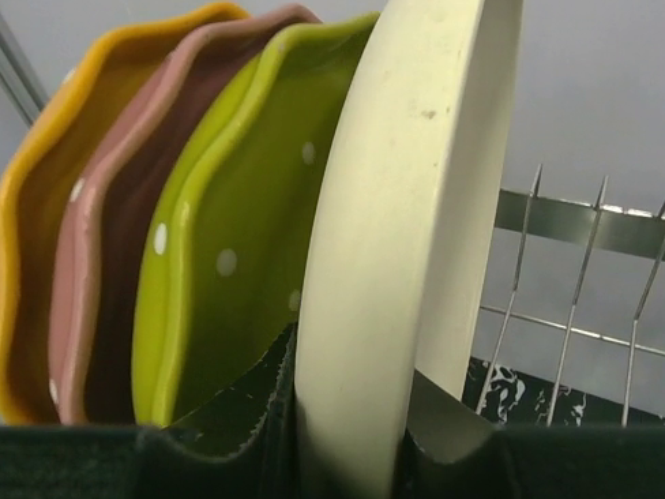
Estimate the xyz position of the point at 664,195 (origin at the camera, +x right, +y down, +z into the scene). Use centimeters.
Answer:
(23.3, -3.8, 37.0)

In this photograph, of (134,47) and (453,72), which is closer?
(453,72)

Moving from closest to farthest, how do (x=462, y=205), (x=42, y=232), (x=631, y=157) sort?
(x=42, y=232)
(x=462, y=205)
(x=631, y=157)

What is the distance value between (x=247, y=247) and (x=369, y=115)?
5.1 cm

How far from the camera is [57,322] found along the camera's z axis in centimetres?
12.8

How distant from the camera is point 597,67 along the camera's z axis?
332 mm

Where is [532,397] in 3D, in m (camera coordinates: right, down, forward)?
(0.221, 0.164, 0.579)

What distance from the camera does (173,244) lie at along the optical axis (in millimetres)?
111

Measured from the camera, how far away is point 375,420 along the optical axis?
0.078 meters

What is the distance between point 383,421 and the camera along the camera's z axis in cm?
7.7

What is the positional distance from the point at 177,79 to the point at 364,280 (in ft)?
0.288

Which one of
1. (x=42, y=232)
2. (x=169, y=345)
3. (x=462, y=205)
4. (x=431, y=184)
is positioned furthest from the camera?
(x=462, y=205)

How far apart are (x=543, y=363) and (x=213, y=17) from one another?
20.67 inches

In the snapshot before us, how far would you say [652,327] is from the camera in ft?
1.530

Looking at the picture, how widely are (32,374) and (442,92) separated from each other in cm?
12.1

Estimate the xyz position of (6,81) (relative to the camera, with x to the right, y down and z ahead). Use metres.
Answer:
(-0.366, -0.188, 0.604)

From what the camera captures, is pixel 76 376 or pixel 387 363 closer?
pixel 387 363

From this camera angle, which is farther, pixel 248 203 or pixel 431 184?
pixel 248 203

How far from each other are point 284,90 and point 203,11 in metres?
0.063

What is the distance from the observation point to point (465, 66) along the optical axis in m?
0.078

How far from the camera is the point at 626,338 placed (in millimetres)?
489

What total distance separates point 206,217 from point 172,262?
0.012m

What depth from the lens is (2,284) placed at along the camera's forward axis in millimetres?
130
